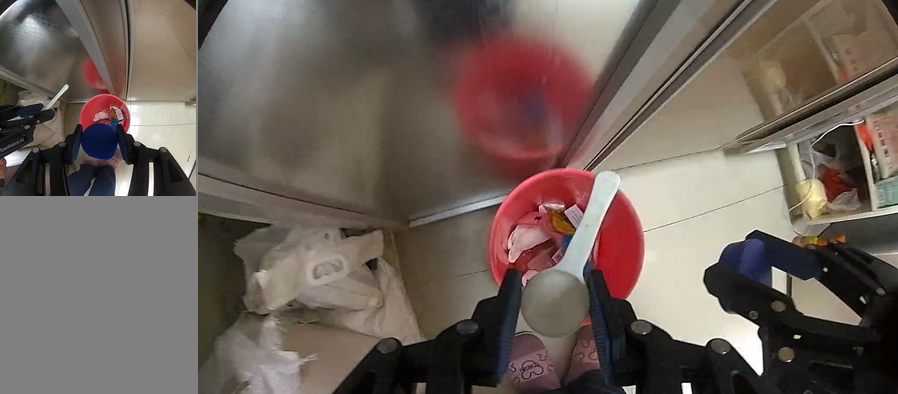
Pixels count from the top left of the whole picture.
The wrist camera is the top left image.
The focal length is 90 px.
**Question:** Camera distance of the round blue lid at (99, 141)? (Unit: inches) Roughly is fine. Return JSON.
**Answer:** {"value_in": 4}

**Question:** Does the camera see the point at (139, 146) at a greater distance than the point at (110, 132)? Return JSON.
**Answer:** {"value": false}

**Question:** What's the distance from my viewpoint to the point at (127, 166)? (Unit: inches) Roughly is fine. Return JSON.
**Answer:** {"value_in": 19}

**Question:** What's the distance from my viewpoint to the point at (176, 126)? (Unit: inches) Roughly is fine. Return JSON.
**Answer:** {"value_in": 17}

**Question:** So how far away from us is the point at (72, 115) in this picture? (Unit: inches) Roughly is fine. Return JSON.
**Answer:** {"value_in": 24}

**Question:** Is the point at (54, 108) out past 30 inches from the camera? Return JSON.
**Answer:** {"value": false}

